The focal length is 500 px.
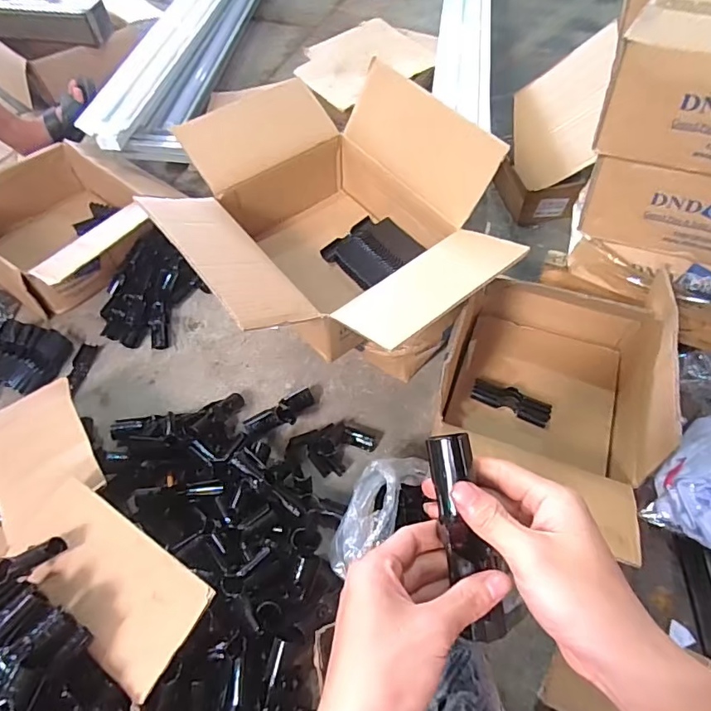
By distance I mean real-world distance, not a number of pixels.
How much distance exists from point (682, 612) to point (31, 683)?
82.4 cm

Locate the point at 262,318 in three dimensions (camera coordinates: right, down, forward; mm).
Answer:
(-119, -47, 640)

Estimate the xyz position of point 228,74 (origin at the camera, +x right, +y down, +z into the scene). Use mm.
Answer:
(-394, -869, 1556)

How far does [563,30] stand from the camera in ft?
5.513

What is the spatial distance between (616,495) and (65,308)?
105.8 centimetres

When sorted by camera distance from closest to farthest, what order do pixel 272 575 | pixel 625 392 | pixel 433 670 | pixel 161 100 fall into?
pixel 433 670 < pixel 272 575 < pixel 625 392 < pixel 161 100

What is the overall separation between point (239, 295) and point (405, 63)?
0.931 metres

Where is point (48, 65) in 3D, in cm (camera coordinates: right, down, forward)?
(-84.6, -80.1, 138.5)

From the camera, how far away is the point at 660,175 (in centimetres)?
63.8

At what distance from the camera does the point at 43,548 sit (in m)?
0.601

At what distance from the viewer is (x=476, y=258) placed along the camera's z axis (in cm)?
71.7

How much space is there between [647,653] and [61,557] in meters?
0.640

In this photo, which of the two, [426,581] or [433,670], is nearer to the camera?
[433,670]

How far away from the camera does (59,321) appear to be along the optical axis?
102.6 centimetres

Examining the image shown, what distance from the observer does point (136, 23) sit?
146.2cm

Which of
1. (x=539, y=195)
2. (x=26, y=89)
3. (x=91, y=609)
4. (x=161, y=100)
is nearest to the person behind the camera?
(x=91, y=609)

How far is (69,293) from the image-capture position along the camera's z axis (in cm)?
100.5

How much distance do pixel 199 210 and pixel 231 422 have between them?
1.184 feet

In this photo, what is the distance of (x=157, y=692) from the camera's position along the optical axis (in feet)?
1.871

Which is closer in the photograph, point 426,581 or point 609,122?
point 426,581

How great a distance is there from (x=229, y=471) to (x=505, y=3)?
1.881m

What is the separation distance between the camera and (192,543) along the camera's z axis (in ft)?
2.312
